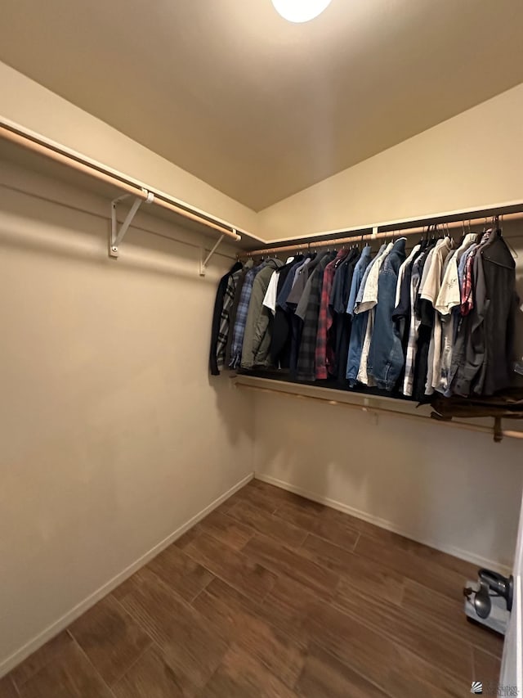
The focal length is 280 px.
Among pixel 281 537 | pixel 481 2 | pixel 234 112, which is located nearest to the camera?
pixel 481 2

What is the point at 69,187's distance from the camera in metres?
1.28

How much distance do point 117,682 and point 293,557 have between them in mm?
1001

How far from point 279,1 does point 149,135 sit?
2.91ft

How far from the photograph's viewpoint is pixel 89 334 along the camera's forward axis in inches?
55.0

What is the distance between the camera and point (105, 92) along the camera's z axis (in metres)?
1.24

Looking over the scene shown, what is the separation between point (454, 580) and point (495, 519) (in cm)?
43

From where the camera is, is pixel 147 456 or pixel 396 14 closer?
pixel 396 14

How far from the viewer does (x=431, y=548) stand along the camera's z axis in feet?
6.06

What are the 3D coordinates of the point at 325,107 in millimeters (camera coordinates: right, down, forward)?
(336, -1261, 1483)

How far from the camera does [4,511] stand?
1175mm

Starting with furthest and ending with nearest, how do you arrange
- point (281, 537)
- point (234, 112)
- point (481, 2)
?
point (281, 537) > point (234, 112) > point (481, 2)

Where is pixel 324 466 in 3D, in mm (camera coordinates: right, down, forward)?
(507, 943, 2271)

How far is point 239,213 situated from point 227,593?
8.37ft

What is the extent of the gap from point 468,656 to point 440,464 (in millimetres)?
866

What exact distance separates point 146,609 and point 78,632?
299 mm

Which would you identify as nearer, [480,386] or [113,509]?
[480,386]

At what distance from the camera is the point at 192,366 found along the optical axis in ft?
6.41

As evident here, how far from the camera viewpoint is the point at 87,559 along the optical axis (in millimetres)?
1441

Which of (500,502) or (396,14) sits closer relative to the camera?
(396,14)

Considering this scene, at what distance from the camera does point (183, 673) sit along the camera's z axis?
1172mm

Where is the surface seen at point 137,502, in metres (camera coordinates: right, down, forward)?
(-0.73, 0.90, 1.67)

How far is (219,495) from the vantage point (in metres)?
2.27
